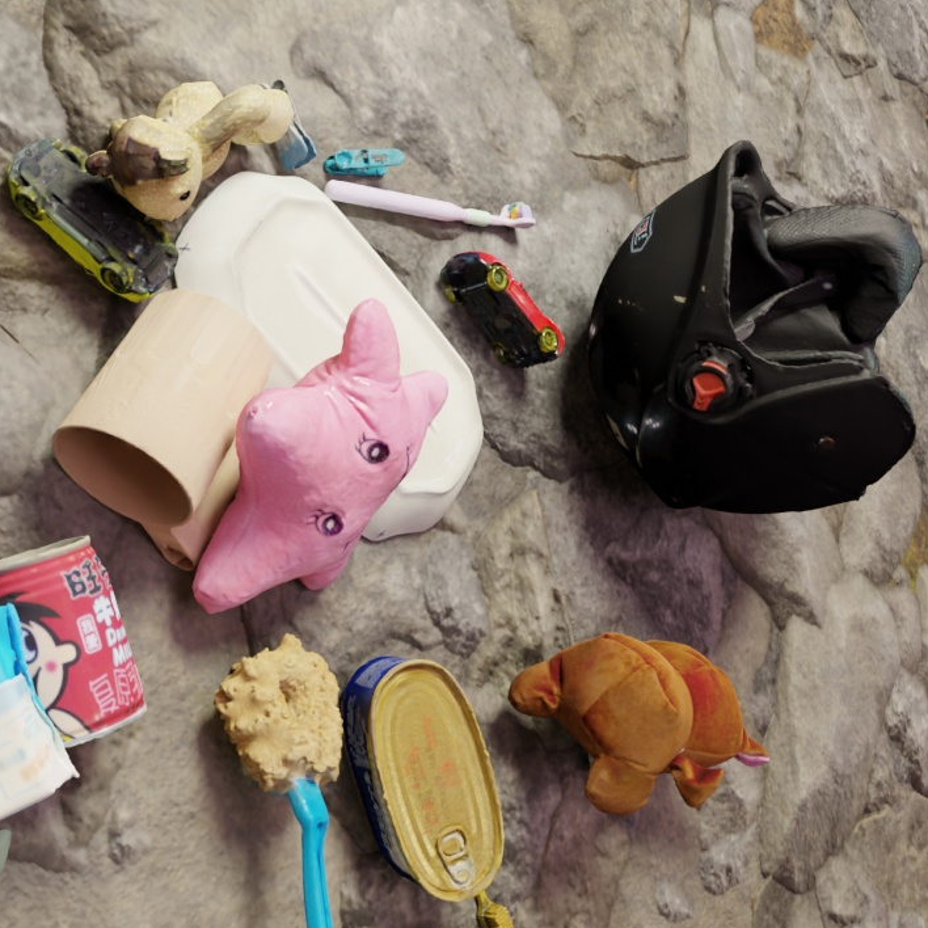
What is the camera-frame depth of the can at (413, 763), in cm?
73.6
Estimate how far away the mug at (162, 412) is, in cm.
66.4
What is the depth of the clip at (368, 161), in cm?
80.8
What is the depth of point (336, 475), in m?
0.63
